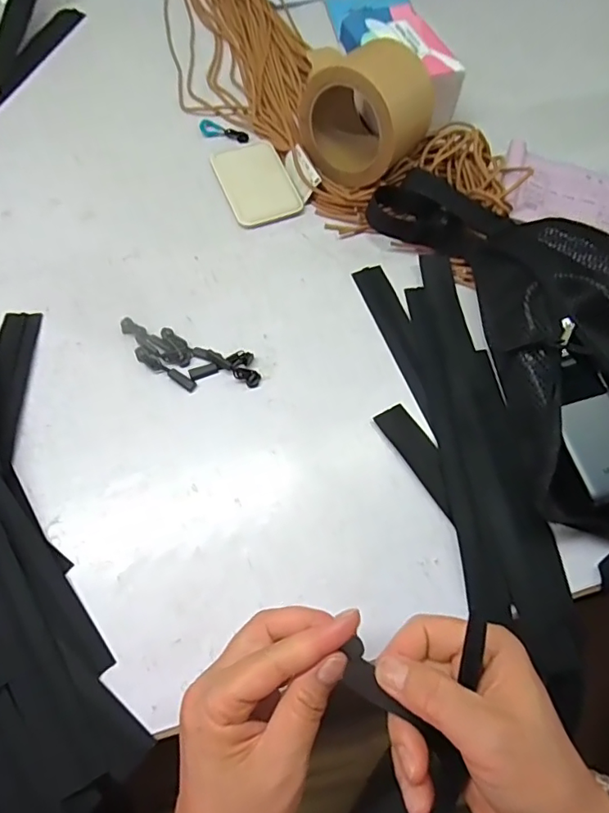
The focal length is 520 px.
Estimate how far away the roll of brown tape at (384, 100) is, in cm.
49.9
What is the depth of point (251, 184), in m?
0.52
